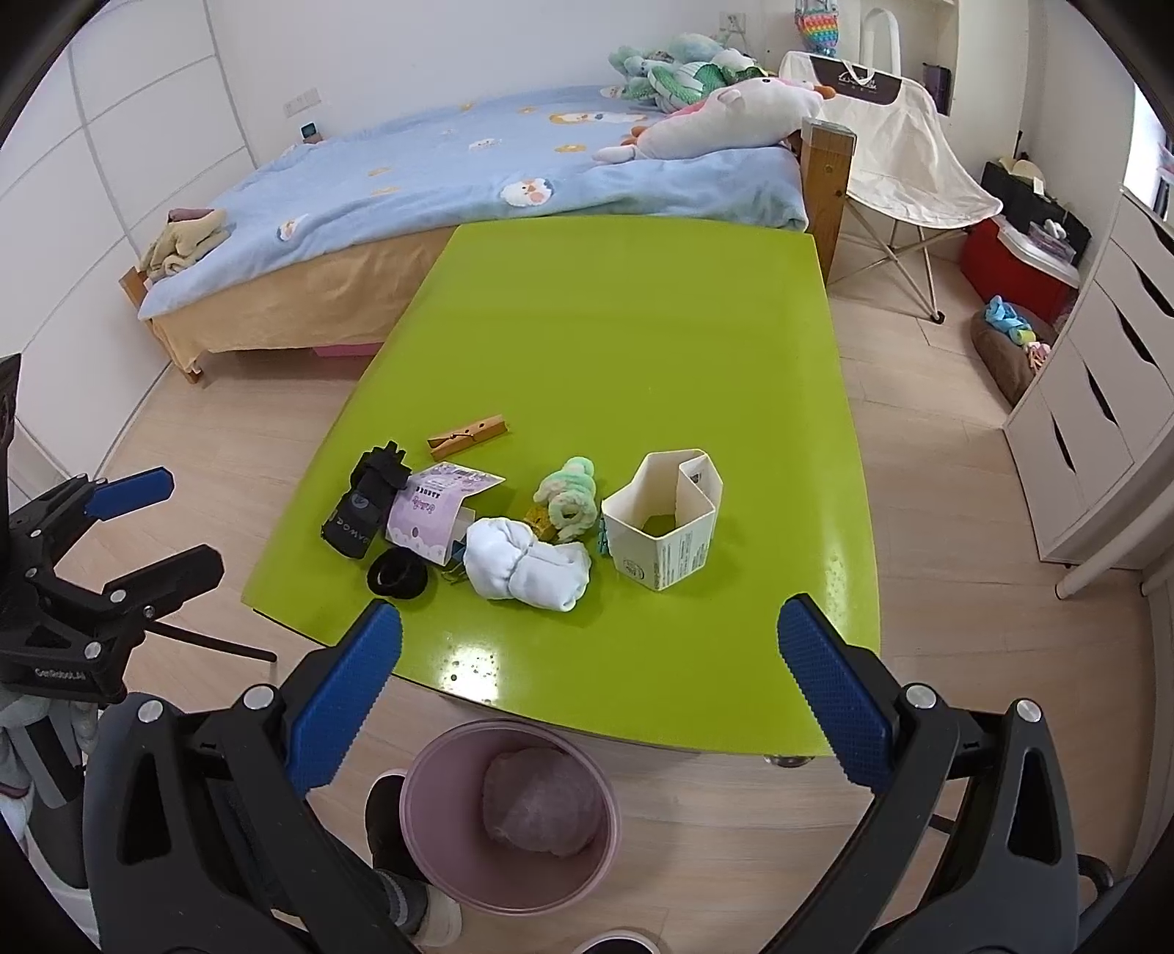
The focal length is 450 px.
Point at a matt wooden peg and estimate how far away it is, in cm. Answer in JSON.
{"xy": [470, 439], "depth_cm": 32.9}
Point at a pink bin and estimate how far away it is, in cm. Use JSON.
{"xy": [434, 845], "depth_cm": 32.5}
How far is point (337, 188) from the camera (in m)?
0.874
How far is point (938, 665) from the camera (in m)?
0.506
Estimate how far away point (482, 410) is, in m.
0.356
